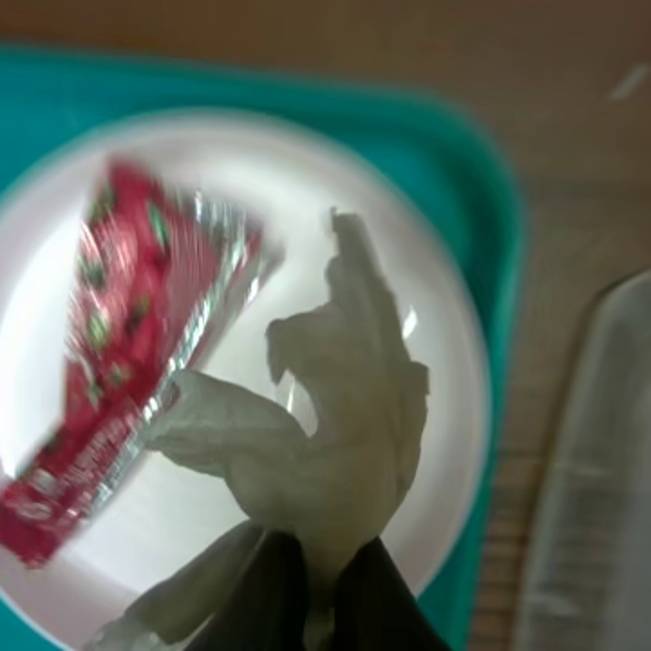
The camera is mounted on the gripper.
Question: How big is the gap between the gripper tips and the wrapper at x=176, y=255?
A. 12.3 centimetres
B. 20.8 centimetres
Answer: A.

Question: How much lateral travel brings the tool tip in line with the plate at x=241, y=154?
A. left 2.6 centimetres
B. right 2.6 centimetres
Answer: A.

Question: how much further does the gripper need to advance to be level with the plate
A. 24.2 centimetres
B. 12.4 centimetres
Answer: B.

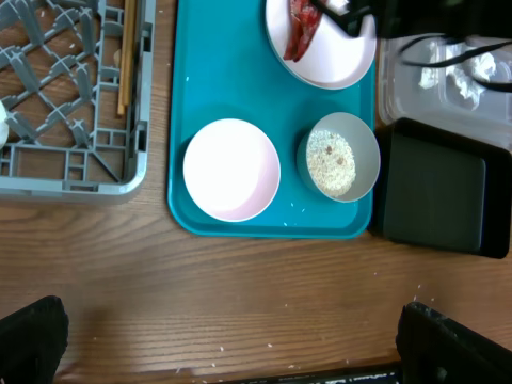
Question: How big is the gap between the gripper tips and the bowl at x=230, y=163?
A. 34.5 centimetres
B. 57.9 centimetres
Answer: A.

